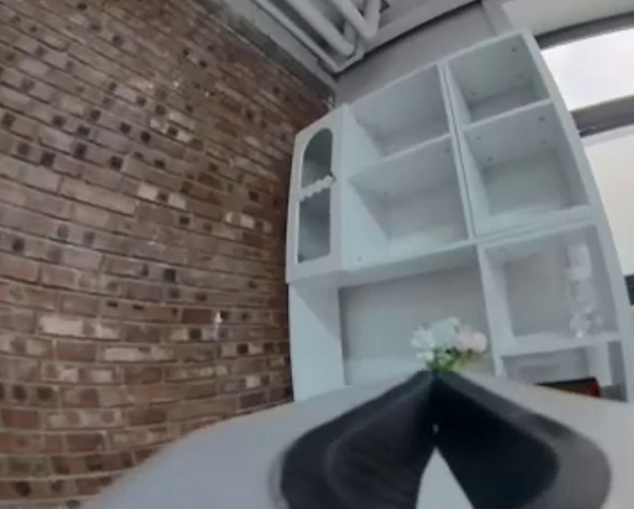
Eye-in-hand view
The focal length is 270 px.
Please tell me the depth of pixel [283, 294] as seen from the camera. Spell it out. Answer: One thousand one hundred fifty-three millimetres.
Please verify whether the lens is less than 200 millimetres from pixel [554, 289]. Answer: No.
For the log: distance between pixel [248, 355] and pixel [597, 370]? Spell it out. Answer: One thousand one hundred forty-eight millimetres.
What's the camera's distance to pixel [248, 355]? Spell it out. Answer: Nine hundred ninety-seven millimetres.
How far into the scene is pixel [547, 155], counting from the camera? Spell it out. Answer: Five hundred eighty-seven millimetres.
